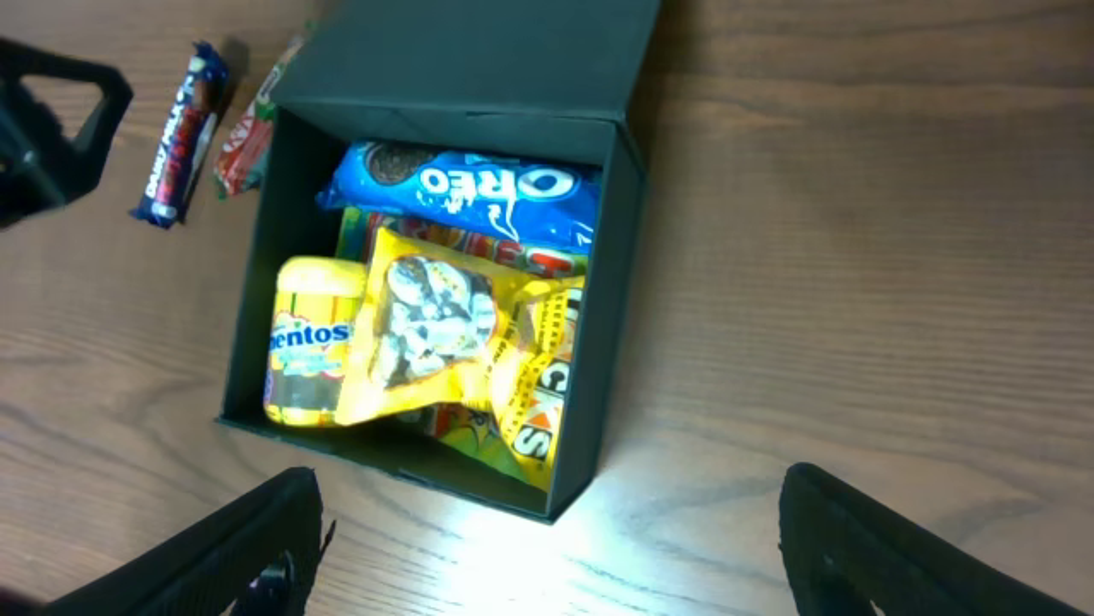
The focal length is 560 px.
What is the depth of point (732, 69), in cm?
30.7
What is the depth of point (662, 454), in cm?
30.5
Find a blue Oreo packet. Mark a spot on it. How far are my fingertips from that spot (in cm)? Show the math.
Where the fingertips would meet: at (540, 509), depth ≈ 9.5 cm
Blue Oreo packet: at (518, 199), depth ≈ 29.5 cm
Ahead = object depth - fingertip depth = 29.5 - 9.5 = 20.0 cm
Right of the fingertips ≈ -1.2 cm
Down from the fingertips ≈ -9.1 cm
Straight-line distance = √(ahead² + right² + down²) = √(20.0² + (-1.2)² + (-9.1)²) = 22.0 cm
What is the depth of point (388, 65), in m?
0.294
